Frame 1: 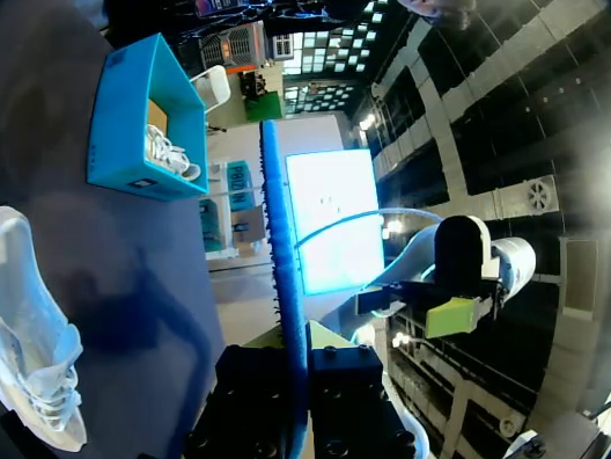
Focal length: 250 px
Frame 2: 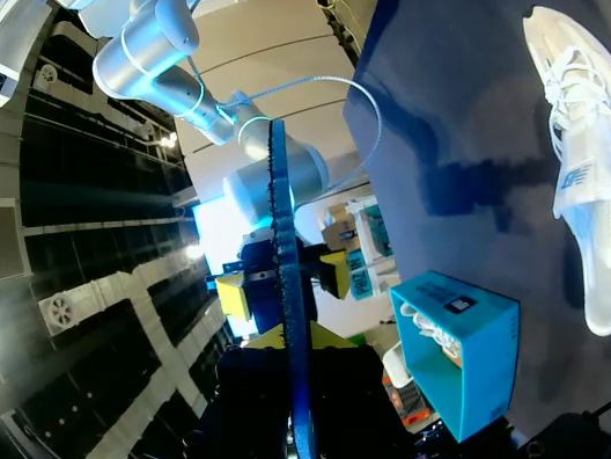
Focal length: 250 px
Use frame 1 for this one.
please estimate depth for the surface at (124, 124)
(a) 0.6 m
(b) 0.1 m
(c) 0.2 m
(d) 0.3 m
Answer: d
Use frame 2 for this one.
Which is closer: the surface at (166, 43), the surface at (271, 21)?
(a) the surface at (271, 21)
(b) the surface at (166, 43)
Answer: b
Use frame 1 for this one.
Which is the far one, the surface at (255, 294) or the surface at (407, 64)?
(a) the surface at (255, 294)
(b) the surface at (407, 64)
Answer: b
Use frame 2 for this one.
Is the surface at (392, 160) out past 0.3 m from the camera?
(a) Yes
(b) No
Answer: a
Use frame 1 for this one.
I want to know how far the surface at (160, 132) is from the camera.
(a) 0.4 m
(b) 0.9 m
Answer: a
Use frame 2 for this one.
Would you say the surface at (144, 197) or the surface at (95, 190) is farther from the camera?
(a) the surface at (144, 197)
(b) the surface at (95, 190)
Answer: a
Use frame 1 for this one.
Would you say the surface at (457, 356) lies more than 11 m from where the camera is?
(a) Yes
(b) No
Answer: b
